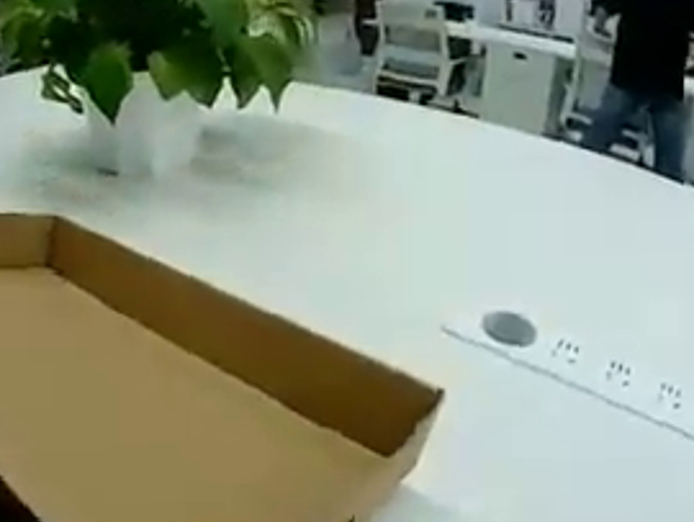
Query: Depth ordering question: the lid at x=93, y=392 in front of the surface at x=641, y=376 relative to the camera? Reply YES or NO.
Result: YES.
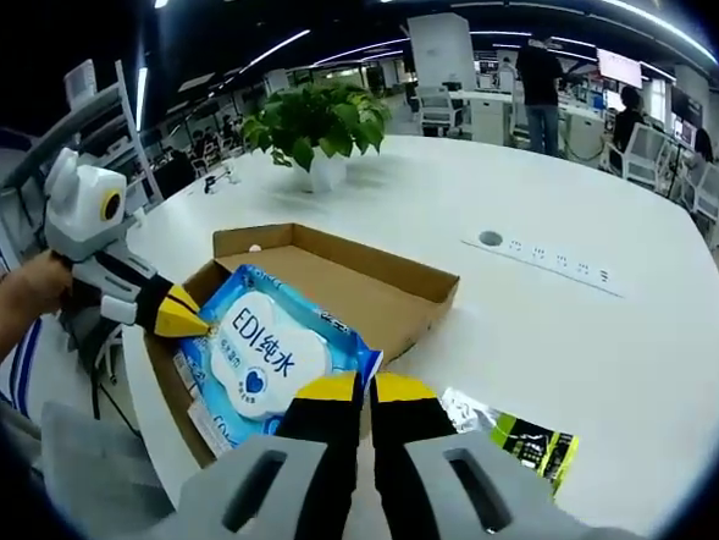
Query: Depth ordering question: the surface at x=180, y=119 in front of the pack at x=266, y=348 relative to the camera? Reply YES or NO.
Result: NO.
